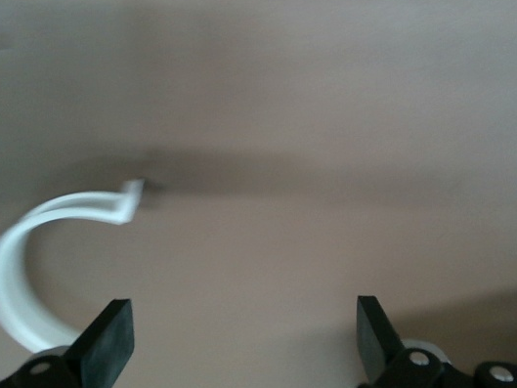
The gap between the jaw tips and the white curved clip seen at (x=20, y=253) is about 24.0 cm.
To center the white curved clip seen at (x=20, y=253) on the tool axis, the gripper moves 19.4 cm to the left and 2.5 cm down.
